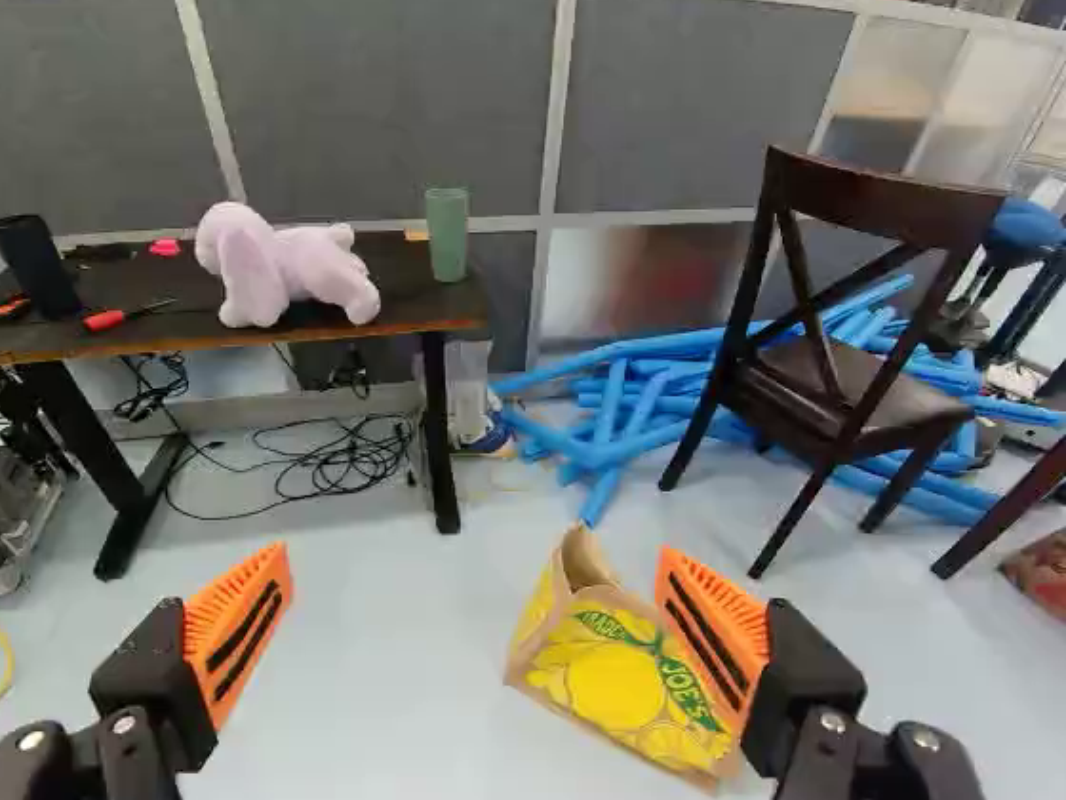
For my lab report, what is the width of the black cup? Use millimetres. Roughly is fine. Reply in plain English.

About 77 mm across.

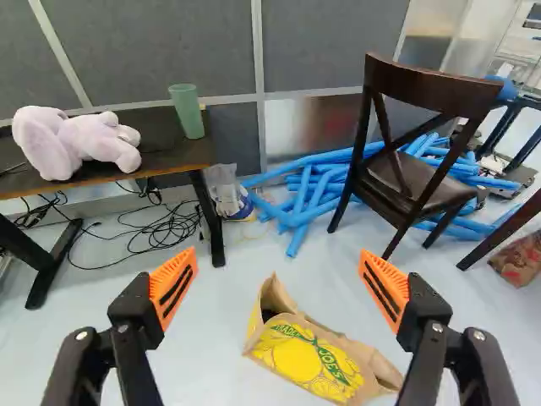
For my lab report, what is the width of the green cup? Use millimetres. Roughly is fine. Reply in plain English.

About 79 mm across.

